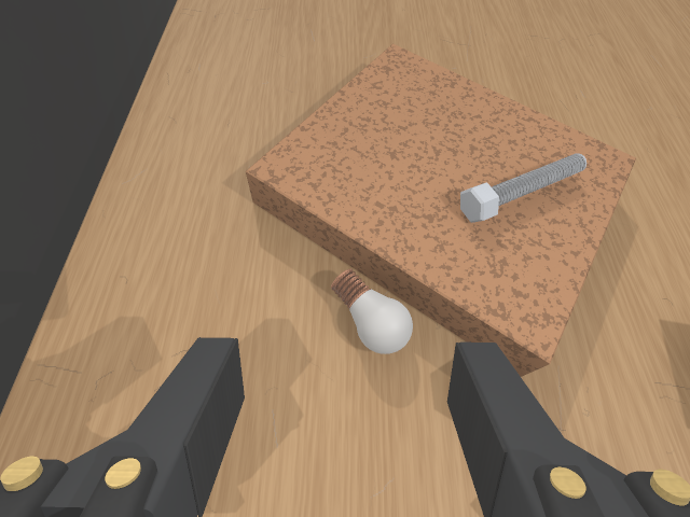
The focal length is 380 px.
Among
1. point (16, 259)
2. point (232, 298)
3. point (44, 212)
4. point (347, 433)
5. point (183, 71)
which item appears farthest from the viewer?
point (44, 212)

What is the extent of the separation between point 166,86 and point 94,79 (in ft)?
2.008

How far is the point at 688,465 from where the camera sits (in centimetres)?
15.9

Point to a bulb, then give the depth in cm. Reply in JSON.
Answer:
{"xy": [374, 315], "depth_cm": 15.8}

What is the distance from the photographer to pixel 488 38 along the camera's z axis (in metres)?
0.303

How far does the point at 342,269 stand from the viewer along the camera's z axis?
0.193m

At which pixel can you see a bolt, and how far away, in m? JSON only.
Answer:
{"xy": [490, 198], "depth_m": 0.167}

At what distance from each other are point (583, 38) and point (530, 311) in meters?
0.282

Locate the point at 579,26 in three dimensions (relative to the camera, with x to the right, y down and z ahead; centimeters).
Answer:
(20.0, -19.8, 32.1)

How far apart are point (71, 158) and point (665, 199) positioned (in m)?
0.801

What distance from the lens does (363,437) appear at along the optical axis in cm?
15.6

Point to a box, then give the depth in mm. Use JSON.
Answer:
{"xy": [411, 220], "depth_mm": 178}

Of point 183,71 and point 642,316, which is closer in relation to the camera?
point 642,316

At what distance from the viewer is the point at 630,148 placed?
25.1cm

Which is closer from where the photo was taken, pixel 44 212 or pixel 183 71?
pixel 183 71

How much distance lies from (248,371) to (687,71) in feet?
1.293

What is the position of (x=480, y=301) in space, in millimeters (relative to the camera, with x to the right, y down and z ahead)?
(57, 18, 160)

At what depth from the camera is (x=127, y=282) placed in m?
0.182

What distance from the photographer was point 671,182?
0.782 ft

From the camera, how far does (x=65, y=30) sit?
622 mm
